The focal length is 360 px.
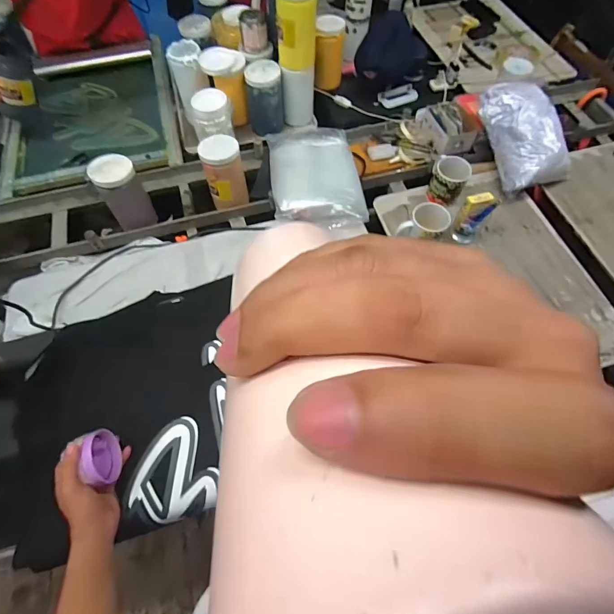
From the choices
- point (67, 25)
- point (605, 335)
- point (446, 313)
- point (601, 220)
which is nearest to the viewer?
point (446, 313)

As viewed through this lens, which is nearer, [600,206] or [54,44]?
[600,206]

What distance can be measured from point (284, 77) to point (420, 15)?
2.409 feet

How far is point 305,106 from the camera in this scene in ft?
3.347

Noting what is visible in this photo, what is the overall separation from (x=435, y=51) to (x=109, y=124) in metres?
1.121

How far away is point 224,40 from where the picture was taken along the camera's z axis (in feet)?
3.564

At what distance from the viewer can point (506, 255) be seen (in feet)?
2.951

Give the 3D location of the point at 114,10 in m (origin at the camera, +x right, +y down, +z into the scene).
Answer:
(-0.609, -0.938, 1.074)

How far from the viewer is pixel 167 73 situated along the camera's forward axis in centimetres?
112.0

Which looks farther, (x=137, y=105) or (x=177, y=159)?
(x=137, y=105)

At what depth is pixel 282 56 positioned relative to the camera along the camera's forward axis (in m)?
0.893

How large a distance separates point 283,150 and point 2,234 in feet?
4.703

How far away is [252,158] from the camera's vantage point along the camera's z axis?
1002mm

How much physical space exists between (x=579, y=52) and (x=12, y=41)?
78.70 inches

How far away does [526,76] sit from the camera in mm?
931

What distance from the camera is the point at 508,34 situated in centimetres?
125.4

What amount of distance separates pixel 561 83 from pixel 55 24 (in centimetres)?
161.8

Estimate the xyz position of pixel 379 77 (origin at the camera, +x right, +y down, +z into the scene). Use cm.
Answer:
(21.4, -68.6, 103.6)

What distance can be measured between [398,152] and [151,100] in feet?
2.783

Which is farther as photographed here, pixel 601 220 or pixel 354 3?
pixel 354 3

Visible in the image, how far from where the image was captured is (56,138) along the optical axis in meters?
1.027

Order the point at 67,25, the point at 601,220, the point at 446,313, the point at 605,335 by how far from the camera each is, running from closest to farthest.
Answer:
the point at 446,313, the point at 605,335, the point at 601,220, the point at 67,25

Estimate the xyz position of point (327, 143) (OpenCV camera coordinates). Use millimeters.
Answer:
(55, -456, 968)
